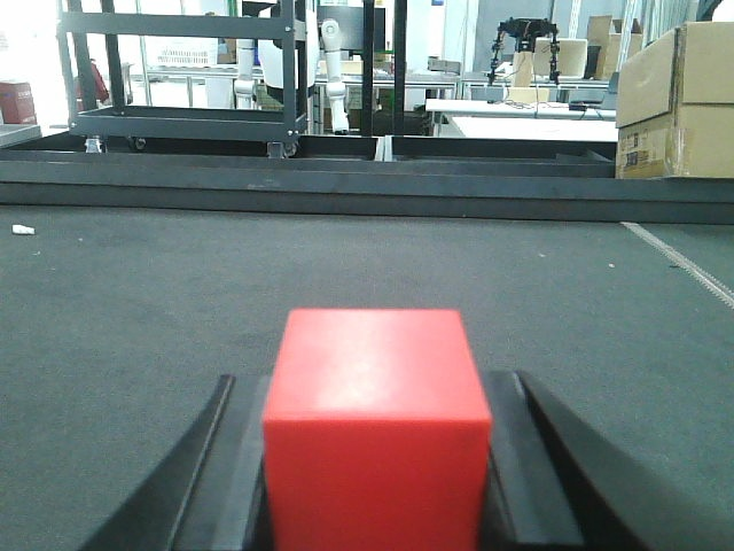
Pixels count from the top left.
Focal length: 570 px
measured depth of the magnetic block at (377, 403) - 81 millimetres
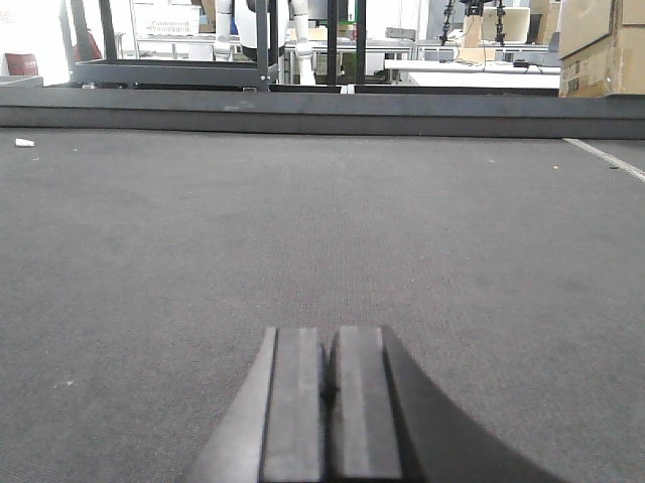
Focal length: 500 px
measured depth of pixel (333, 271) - 463 millimetres
